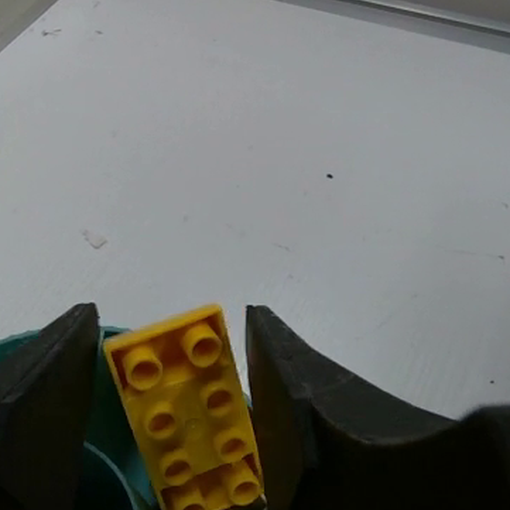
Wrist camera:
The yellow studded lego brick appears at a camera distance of 137 mm.
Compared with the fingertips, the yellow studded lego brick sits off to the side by 2 mm right.
